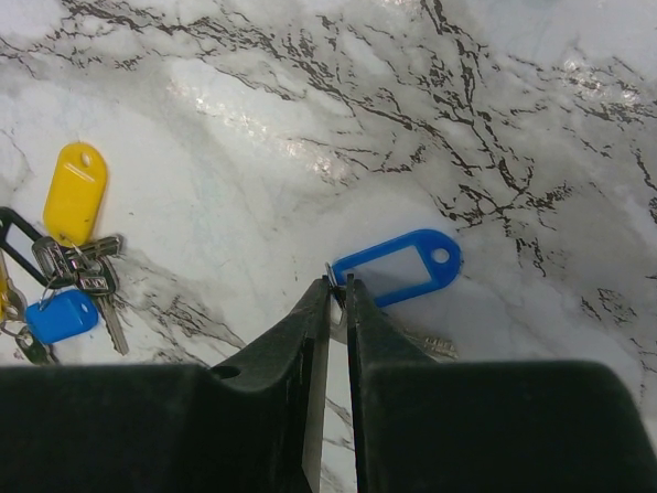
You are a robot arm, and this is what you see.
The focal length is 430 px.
To bring the yellow tag at (x=72, y=206) within the gripper's grasp, should the gripper travel toward the camera image's right side?
No.
Does the yellow tag at (x=72, y=206) appear somewhere other than right of the photo's centre?
Yes.
